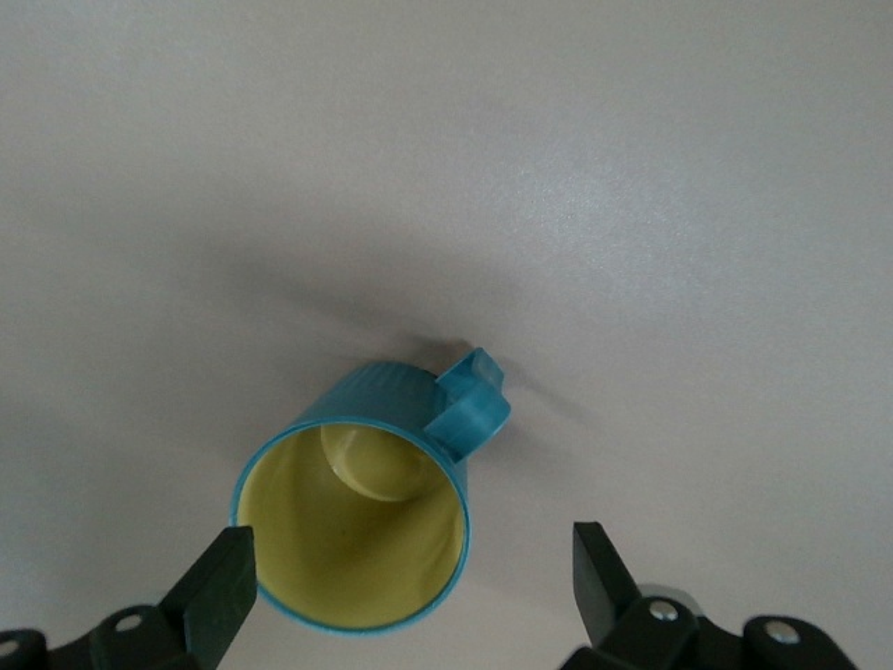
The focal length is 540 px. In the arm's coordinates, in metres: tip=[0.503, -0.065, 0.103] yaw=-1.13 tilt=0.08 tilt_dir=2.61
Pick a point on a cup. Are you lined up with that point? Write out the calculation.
Cup: at (352, 499)
Spot straight below the gripper: (439, 423)
Offset right in the picture ≈ -0.043 m
Offset up in the picture ≈ -0.036 m
Picture right, in the arm's axes = (cos(yaw), sin(yaw)) = (cos(-1.13), sin(-1.13)) = (0.427, -0.904)
Picture up, in the arm's axes = (-sin(yaw), cos(yaw)) = (0.904, 0.427)
Move = offset right × picture right + offset up × picture up = -0.043 × (0.427, -0.904) + (-0.036) × (0.904, 0.427) = (-0.051, 0.024) m
Goal = tip + move = (0.503, -0.065) + (-0.051, 0.024) = (0.452, -0.041) m
Length of the move = √((-0.051)² + 0.024²) = 0.056 m
Lined up (within 0.02 m)? 0.056 ≥ 0.02, so no
